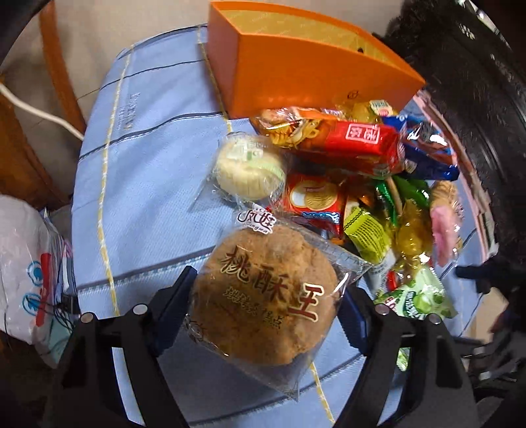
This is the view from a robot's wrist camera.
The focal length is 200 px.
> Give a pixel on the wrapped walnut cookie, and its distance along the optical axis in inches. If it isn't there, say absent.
263,296, 3.5 inches
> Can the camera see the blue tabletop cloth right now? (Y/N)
Y
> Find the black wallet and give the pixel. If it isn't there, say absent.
absent
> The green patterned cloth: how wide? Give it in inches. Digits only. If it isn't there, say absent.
absent
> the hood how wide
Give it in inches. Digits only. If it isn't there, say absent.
absent
